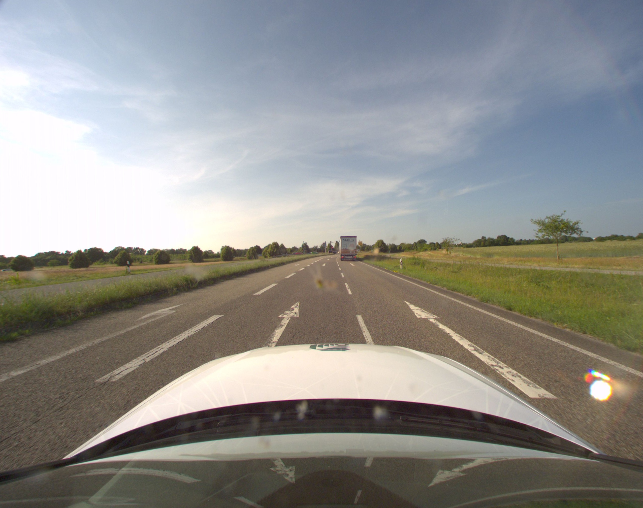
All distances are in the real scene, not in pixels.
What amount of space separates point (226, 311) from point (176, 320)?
1.14 meters

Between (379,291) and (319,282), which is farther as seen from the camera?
(319,282)

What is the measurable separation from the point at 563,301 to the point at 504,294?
1.45 m

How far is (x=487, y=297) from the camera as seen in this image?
7132 millimetres

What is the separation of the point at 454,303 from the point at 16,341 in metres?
9.64

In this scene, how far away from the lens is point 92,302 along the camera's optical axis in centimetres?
652

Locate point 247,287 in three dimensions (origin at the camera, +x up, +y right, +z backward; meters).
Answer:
(-1.53, -3.54, -10.83)

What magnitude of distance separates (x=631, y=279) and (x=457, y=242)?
36.2 meters

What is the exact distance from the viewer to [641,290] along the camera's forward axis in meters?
7.53

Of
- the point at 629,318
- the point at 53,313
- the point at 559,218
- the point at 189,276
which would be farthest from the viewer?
the point at 559,218

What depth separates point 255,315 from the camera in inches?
232

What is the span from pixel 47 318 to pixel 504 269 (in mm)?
19279

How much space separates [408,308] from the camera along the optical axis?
6.33m

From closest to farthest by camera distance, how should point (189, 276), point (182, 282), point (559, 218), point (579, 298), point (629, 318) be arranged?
point (629, 318), point (579, 298), point (182, 282), point (189, 276), point (559, 218)

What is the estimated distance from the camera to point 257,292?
9.24 meters

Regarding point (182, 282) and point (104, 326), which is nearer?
point (104, 326)

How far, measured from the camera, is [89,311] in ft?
20.2

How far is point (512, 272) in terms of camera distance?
46.2 ft

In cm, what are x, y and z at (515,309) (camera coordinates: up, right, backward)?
(-138, 463, -589)

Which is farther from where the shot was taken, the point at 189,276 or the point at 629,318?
the point at 189,276

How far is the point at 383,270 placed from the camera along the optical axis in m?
19.4

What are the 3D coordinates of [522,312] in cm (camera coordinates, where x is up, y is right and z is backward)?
(-139, 464, -569)

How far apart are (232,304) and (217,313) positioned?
3.20ft
